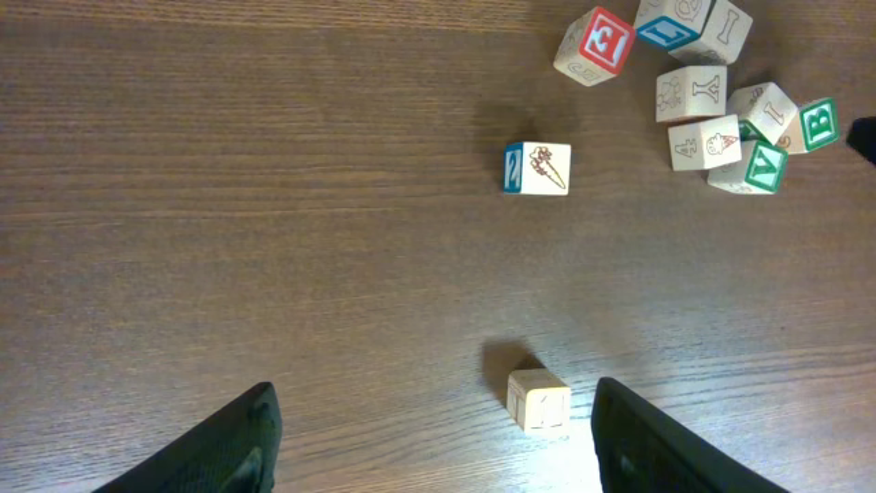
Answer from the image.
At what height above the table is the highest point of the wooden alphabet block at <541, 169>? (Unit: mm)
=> 33
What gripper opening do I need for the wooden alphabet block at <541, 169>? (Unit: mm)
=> 37
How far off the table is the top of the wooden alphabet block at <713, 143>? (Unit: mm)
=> 33
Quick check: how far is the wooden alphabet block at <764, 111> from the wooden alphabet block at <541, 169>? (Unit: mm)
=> 165
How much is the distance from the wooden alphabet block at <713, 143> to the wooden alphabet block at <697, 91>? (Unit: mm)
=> 35
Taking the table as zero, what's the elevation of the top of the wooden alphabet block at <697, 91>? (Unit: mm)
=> 32
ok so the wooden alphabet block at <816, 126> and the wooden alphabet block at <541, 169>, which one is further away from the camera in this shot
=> wooden alphabet block at <816, 126>
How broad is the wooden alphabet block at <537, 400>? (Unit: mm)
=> 41
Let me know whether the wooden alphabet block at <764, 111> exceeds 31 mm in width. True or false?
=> True.
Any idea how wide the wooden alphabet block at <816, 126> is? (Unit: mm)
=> 38
